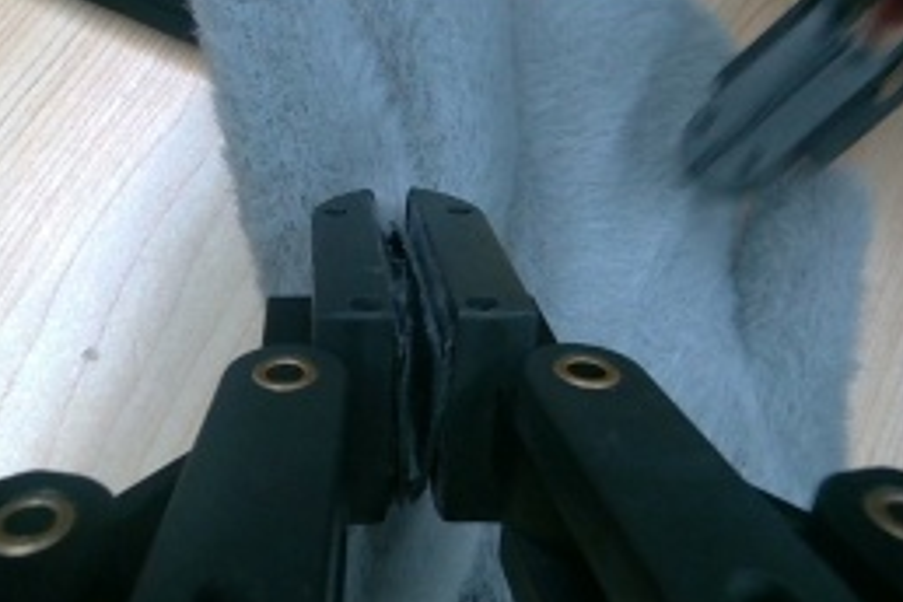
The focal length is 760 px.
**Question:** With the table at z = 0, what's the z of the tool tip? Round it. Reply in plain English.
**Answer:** The drop is 9cm.

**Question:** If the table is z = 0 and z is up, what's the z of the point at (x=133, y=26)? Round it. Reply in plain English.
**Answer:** Its height is 0cm.

